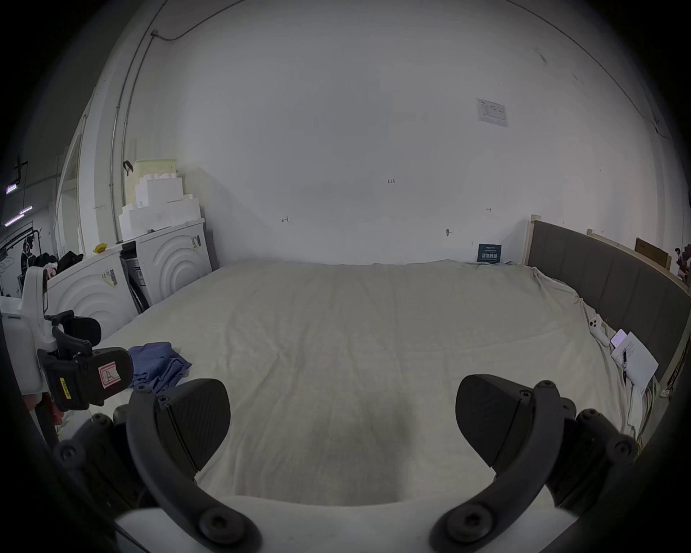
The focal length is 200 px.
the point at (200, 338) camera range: 521 mm
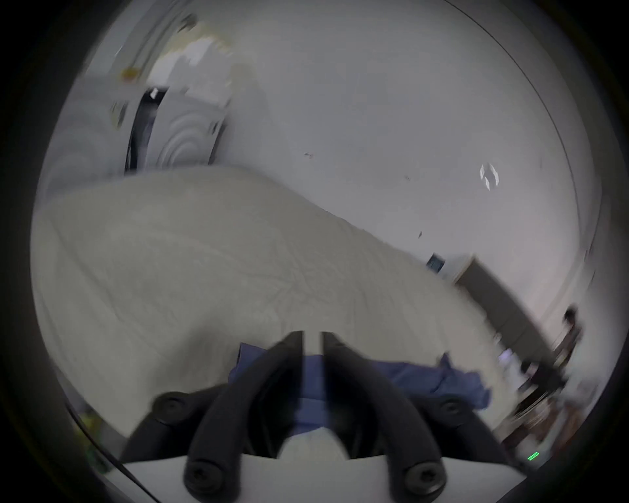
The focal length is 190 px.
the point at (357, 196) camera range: 1190 mm
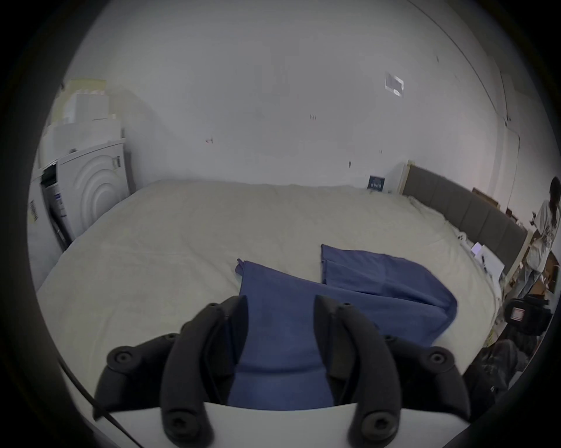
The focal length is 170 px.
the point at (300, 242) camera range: 489 mm
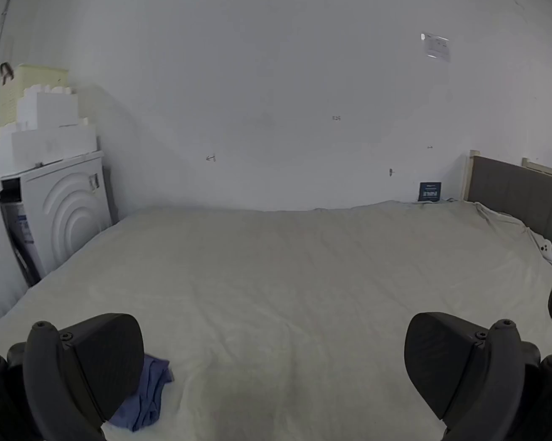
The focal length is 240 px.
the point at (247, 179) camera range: 1215 mm
